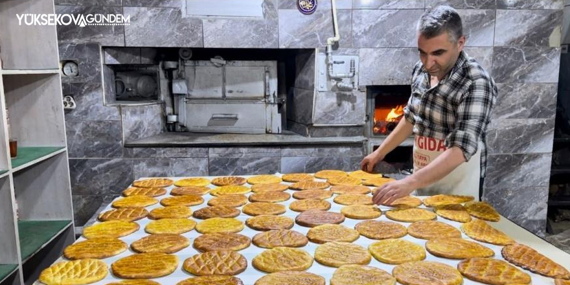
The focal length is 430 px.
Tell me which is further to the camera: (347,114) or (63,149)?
(347,114)

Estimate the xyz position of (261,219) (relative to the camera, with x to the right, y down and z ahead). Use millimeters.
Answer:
(-106, 347, 1937)

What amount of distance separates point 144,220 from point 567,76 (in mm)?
4632

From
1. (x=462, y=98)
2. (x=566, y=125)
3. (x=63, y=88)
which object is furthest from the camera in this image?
(x=566, y=125)

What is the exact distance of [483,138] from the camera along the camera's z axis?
2.38 meters

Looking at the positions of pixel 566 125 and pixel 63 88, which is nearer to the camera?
pixel 63 88

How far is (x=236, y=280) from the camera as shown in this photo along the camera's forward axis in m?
1.39

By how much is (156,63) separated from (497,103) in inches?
136

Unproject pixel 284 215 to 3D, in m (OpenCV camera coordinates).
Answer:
(0.00, 0.35, 2.05)

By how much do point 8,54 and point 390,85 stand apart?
10.2 ft

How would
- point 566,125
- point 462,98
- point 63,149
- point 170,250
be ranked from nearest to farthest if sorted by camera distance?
point 170,250 → point 462,98 → point 63,149 → point 566,125

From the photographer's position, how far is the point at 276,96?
4453 millimetres

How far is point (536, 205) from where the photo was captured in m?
4.36

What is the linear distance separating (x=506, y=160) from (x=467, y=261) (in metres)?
3.14

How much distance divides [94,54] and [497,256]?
3584mm

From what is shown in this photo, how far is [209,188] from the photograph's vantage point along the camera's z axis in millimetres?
2482

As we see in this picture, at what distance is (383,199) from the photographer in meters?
1.97

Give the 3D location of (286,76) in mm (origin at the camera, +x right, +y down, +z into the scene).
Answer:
(18, -733, 4812)

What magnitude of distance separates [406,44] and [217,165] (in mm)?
2080

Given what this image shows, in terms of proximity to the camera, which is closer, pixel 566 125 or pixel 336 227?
pixel 336 227

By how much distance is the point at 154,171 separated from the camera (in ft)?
13.1

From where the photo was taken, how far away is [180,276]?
1453mm

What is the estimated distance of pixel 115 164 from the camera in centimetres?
398
